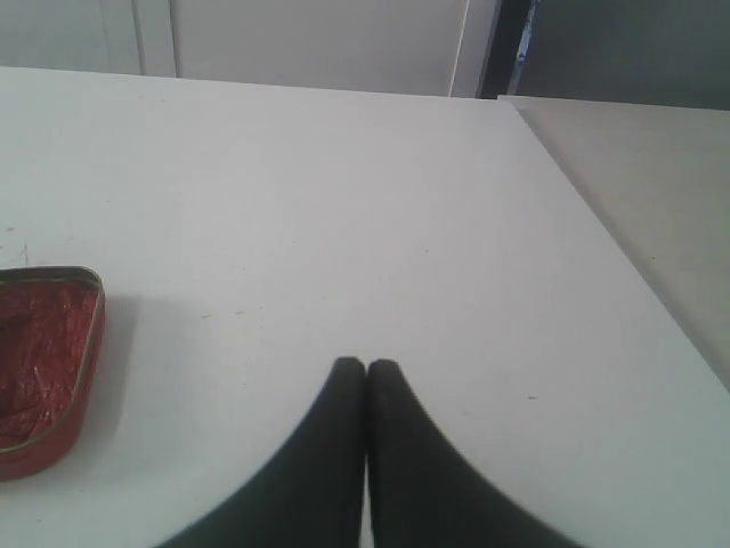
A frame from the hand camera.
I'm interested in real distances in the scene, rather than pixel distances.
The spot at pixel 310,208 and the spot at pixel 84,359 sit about 9 in from each other.
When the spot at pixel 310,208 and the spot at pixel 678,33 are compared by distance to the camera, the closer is the spot at pixel 310,208.
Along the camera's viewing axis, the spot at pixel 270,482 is 3 in out.
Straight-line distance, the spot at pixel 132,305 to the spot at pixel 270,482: 12 in.
